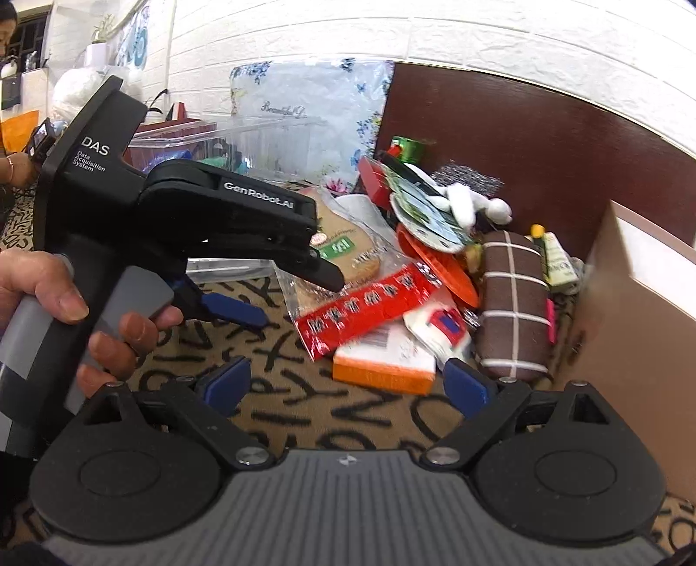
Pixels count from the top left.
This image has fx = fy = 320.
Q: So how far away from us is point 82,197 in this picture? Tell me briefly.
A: 109 millimetres from the camera.
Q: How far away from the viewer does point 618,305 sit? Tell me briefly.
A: Point 618,305 sits about 125 millimetres away.
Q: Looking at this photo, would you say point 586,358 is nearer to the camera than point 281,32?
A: Yes
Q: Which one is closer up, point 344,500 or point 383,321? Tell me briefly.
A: I'd say point 344,500.
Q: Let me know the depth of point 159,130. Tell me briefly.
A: Somewhere near 482 millimetres.
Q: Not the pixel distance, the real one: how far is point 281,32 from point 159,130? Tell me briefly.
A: Just about 349 millimetres.
